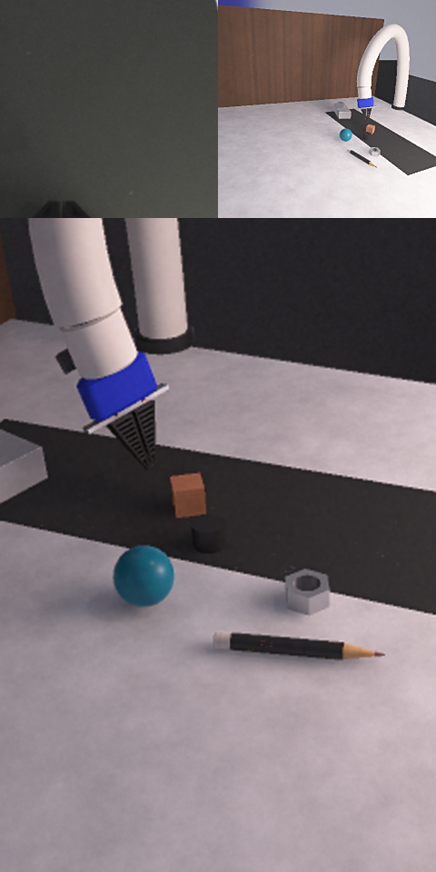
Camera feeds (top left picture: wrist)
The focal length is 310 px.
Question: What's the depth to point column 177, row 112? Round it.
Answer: 16 cm

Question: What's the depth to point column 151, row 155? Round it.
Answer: 17 cm

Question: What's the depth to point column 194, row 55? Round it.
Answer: 15 cm

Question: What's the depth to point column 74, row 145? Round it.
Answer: 15 cm

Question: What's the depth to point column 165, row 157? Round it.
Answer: 17 cm

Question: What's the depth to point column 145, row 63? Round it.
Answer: 14 cm

